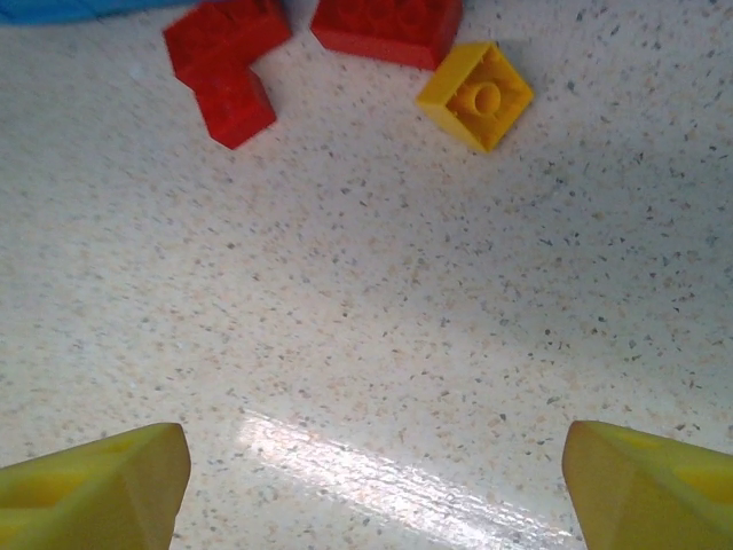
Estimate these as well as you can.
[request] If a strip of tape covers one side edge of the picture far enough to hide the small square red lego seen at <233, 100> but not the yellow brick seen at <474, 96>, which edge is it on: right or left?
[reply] left
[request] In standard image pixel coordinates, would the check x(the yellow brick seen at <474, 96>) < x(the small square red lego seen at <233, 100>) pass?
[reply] no
